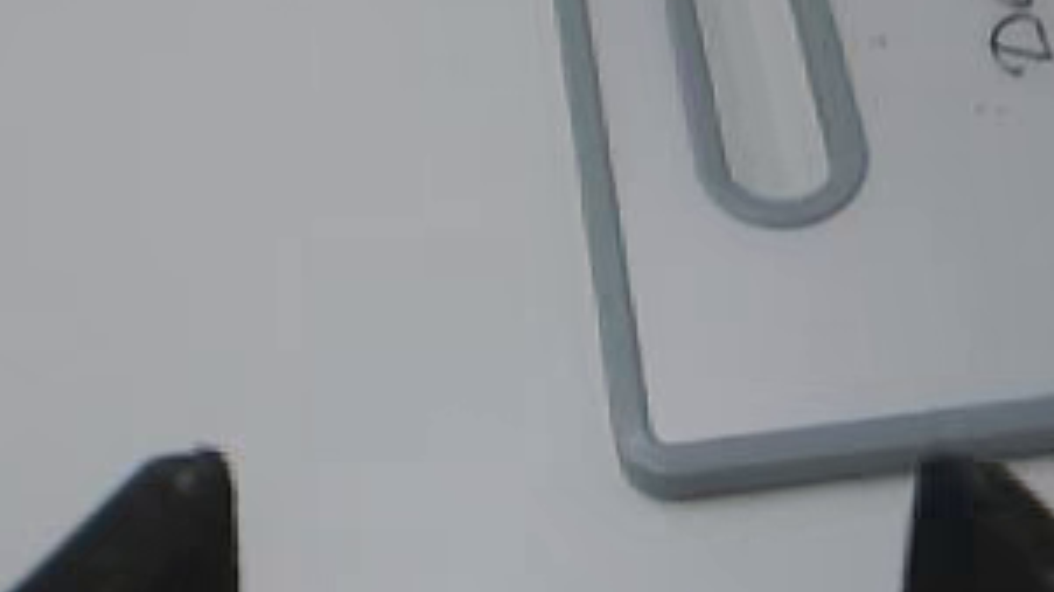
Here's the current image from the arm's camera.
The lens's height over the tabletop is 34.9 centimetres.
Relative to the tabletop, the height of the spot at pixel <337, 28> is 0.0 centimetres.
